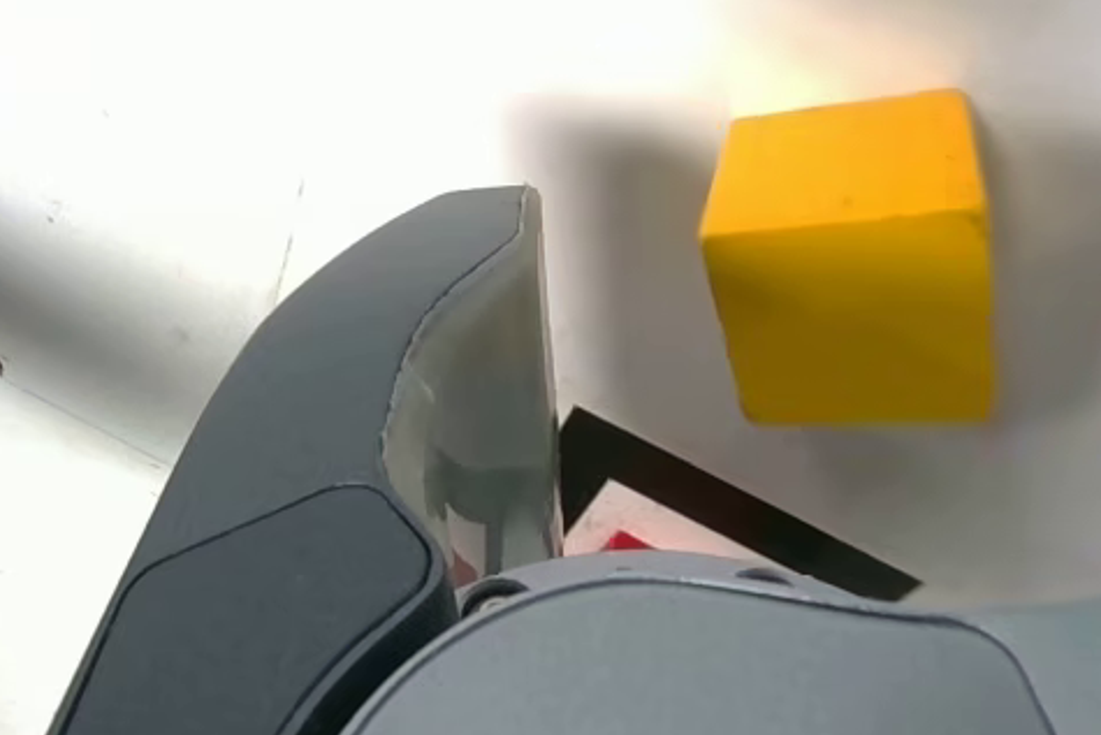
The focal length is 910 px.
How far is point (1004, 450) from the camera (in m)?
0.193
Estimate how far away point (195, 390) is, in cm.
26.4
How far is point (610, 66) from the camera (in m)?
0.169
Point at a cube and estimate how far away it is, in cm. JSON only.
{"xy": [856, 256], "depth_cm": 13.2}
